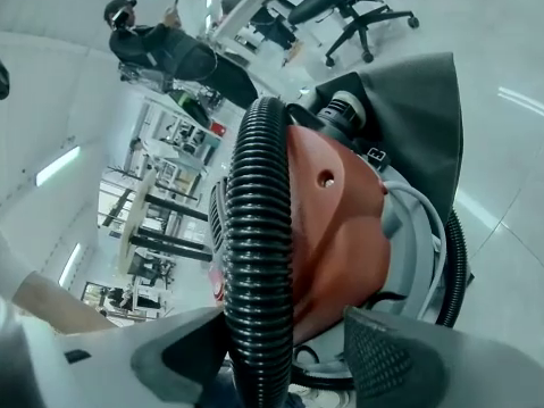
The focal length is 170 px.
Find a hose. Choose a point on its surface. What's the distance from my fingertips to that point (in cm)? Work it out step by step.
Where the fingertips would meet: at (272, 307), depth ≈ 10.7 cm
Hose: at (258, 249), depth ≈ 9.2 cm
Forward = object depth − fingertip depth = 9.2 − 10.7 = -1.5 cm
Right of the fingertips ≈ -0.6 cm
Down from the fingertips ≈ -4.0 cm
Total distance = √(forward² + right² + down²) = √((-1.5)² + (-0.6)² + (-4.0)²) = 4.3 cm
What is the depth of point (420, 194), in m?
0.143
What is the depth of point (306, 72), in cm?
124.1
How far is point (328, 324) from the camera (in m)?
0.151
